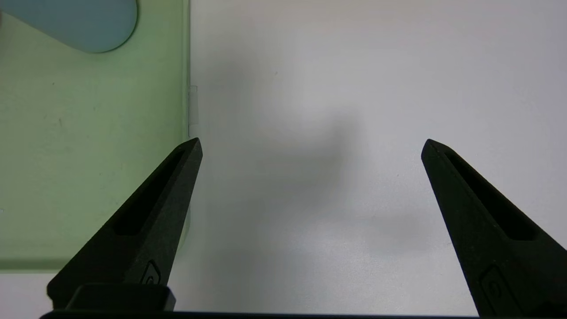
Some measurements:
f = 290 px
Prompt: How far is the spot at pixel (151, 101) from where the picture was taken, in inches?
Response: ~8.9 inches

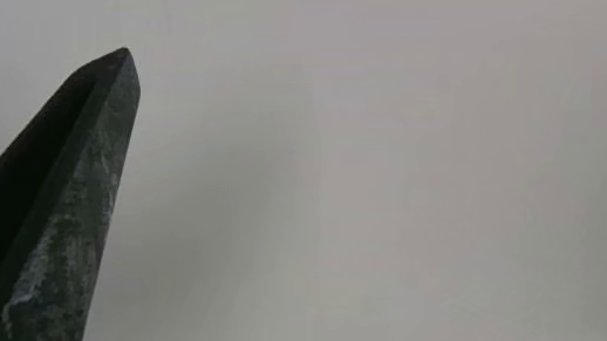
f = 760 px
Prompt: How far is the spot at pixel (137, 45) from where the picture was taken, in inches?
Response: ~12.4 inches

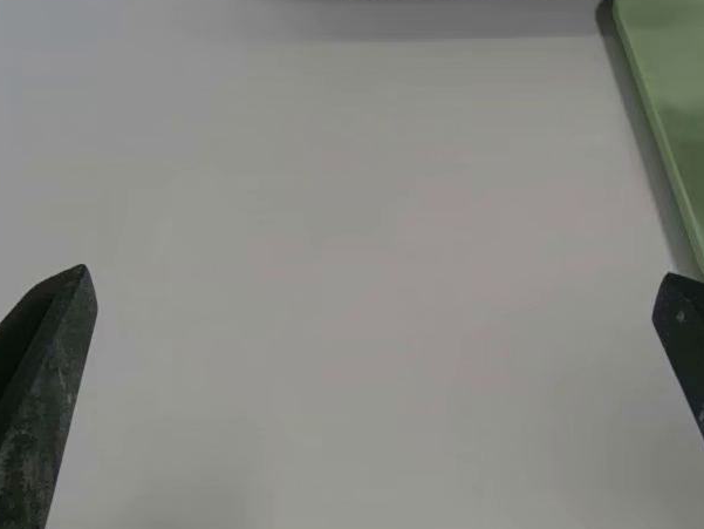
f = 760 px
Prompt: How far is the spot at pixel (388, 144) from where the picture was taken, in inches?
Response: ~17.7 inches

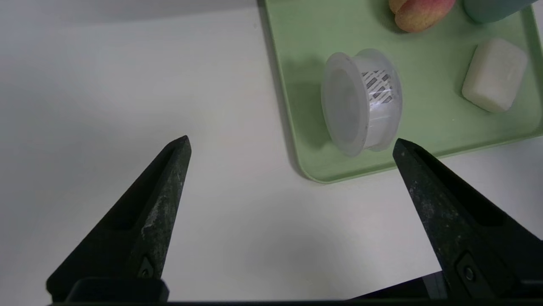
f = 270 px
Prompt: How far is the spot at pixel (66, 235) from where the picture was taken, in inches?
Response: ~10.9 inches

